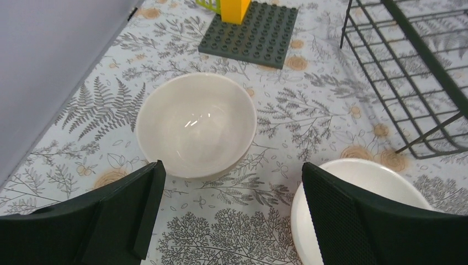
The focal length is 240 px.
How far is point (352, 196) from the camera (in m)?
0.087
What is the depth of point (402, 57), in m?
0.340
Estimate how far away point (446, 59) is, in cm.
34.1
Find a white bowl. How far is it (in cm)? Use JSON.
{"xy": [197, 118], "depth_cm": 28.2}
